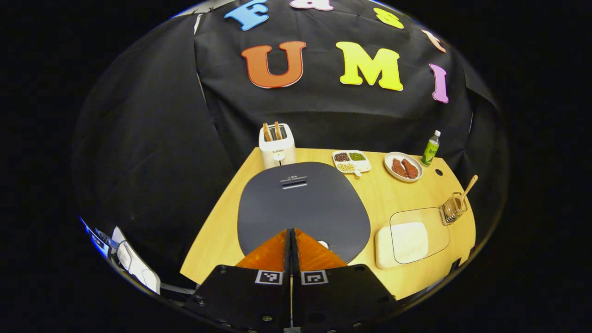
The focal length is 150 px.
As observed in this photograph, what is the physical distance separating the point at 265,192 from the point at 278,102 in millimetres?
570

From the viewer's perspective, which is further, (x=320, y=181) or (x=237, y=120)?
(x=237, y=120)

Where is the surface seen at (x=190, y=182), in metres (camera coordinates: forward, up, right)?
(0.670, -0.086, -0.579)

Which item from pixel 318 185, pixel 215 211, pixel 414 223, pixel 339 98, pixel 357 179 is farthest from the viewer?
pixel 339 98

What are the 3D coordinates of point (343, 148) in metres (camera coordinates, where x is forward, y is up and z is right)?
(0.782, 0.130, 0.269)

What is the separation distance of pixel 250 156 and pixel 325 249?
0.66 m

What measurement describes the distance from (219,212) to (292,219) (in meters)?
0.34

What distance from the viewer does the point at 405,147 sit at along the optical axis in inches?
27.57

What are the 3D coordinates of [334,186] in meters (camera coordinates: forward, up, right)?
(0.241, -0.033, 0.067)

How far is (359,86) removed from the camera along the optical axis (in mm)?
537

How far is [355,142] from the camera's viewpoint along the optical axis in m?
0.74

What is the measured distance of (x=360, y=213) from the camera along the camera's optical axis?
0.620 ft

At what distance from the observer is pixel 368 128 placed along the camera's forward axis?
67.1 cm

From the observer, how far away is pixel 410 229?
0.28m

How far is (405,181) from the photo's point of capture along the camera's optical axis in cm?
44.2

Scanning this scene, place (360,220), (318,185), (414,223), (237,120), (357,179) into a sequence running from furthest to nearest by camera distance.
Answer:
1. (237,120)
2. (357,179)
3. (414,223)
4. (318,185)
5. (360,220)

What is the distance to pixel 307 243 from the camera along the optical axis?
113 millimetres

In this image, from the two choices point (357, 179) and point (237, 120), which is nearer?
point (357, 179)

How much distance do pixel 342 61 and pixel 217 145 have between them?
0.84m

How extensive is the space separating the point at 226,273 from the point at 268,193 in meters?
0.19

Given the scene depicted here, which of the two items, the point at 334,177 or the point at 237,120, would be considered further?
the point at 237,120

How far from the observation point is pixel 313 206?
8.36 inches

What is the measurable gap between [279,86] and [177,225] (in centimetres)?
101.7
